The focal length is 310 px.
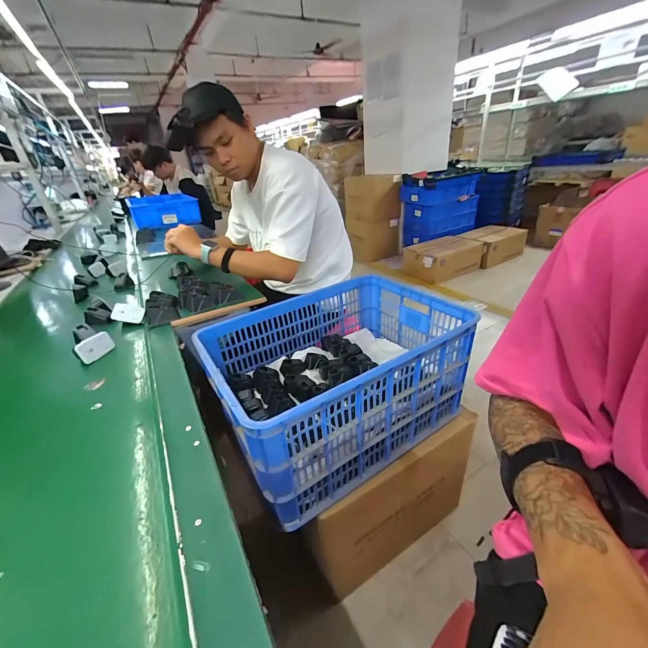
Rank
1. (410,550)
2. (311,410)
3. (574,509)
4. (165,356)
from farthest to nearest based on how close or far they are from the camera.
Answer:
(410,550)
(165,356)
(311,410)
(574,509)

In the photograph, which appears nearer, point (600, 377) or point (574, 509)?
point (574, 509)

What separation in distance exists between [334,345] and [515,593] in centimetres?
64.4

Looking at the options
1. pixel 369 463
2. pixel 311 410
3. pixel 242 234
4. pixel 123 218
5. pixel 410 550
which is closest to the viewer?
pixel 311 410

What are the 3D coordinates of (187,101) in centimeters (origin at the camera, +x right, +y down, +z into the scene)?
(-37.3, -60.7, 84.1)

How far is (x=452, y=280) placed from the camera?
2309 mm

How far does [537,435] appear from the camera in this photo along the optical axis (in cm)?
28.8

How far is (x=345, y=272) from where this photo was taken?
1.090m

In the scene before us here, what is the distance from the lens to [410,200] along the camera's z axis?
248.9cm

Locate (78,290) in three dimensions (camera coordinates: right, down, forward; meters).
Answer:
(-0.762, -0.104, 0.956)

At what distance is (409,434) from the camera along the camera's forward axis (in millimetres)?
761

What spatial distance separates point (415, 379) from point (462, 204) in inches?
91.38

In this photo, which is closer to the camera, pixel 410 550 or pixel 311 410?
pixel 311 410

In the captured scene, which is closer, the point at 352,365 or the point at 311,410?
the point at 311,410

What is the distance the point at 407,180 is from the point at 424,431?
89.30 inches

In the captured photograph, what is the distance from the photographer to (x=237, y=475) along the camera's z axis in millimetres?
1047

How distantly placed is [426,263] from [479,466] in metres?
1.575

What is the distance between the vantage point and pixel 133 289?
1.011m

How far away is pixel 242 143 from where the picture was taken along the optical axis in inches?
34.74

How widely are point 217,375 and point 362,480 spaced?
0.393 metres

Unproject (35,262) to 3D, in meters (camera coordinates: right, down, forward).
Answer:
(-1.273, -0.274, 1.360)

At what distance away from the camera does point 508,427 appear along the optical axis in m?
0.310

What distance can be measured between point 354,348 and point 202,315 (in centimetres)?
41.9
